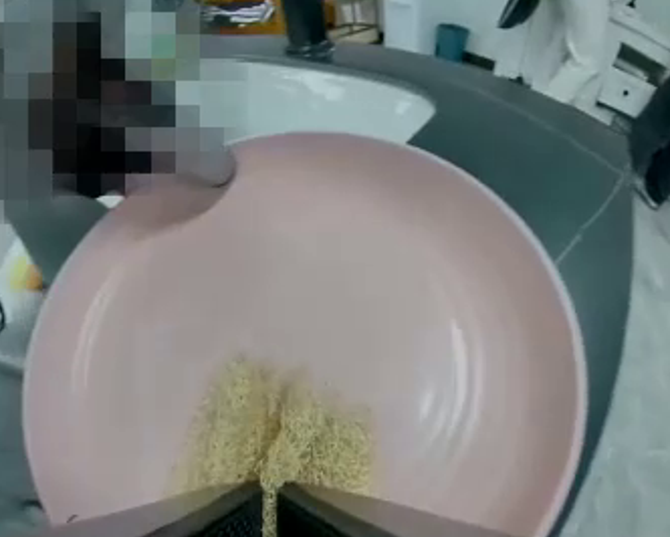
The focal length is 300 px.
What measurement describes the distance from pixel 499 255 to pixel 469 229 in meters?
0.019

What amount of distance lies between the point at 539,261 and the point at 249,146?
0.159 metres

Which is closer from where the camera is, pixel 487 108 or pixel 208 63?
pixel 487 108

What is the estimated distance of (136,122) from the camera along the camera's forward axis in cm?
12.9

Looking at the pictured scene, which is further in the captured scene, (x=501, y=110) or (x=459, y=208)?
(x=501, y=110)

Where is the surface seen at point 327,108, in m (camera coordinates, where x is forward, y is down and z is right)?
(0.316, -0.170, -0.004)

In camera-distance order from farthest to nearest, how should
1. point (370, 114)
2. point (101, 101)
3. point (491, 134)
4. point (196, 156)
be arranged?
point (370, 114)
point (491, 134)
point (196, 156)
point (101, 101)

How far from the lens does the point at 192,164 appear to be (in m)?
0.159

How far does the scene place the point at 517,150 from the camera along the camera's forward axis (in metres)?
0.240

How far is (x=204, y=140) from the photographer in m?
0.157

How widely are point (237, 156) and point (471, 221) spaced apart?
0.129m

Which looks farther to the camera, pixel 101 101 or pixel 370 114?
pixel 370 114

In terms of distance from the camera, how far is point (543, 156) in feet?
0.775

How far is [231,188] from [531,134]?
26.1cm

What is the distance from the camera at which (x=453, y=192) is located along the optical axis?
156 mm

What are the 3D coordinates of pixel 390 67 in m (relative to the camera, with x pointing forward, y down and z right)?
(0.337, -0.232, 0.068)

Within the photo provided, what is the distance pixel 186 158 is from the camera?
0.510 feet

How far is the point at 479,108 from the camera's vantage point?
0.280 meters

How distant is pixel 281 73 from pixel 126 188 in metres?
0.294

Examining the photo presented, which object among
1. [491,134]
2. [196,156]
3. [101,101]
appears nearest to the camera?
[101,101]

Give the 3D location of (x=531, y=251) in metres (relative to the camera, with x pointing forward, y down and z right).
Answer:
(0.137, -0.011, 0.092)

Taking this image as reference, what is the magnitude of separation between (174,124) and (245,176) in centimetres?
4.8

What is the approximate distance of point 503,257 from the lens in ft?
0.466
